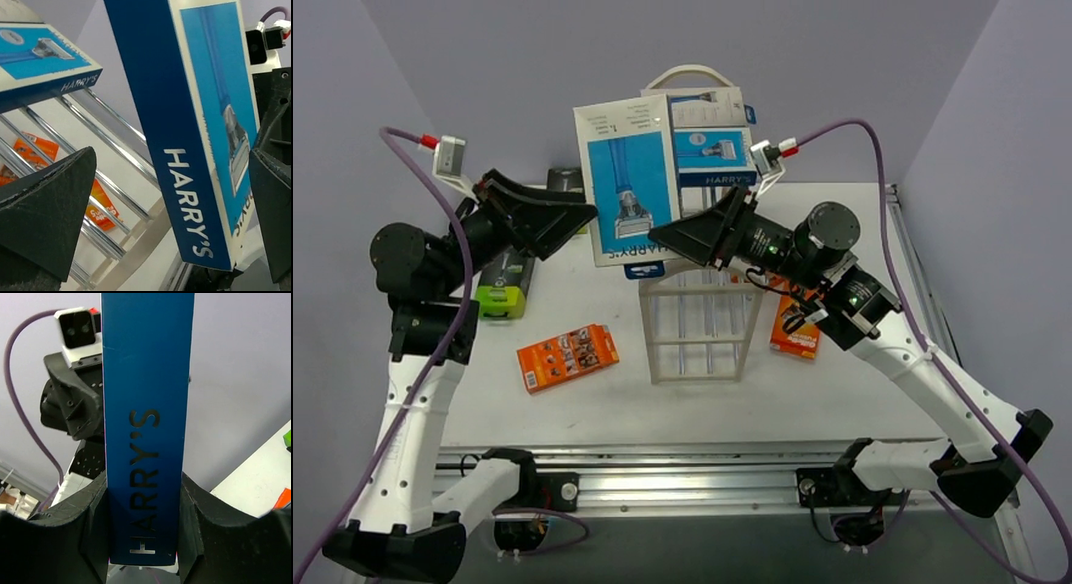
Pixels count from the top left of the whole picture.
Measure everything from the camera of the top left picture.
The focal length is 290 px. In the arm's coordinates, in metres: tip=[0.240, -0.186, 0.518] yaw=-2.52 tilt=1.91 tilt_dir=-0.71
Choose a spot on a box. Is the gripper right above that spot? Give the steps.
Box: at (199, 110)
Where the gripper would land: (173, 152)
Error right in the image ≈ -0.002 m
Error up in the image ≈ 0.004 m
Image right, in the arm's axes = (cos(yaw), sin(yaw)) = (cos(-2.52), sin(-2.52)) = (-0.813, -0.582)
Image up, in the arm's axes = (-sin(yaw), cos(yaw)) = (0.582, -0.813)
Move = error right × image right + error up × image up = -0.002 × (-0.813, -0.582) + 0.004 × (0.582, -0.813) = (0.004, -0.002) m
Goal = tip + move = (0.240, -0.186) + (0.004, -0.002) = (0.244, -0.188) m
Length of the move = √(0.004² + (-0.002)²) = 0.004 m
Lined up (within 0.02 m)? 0.004 < 0.02, so yes
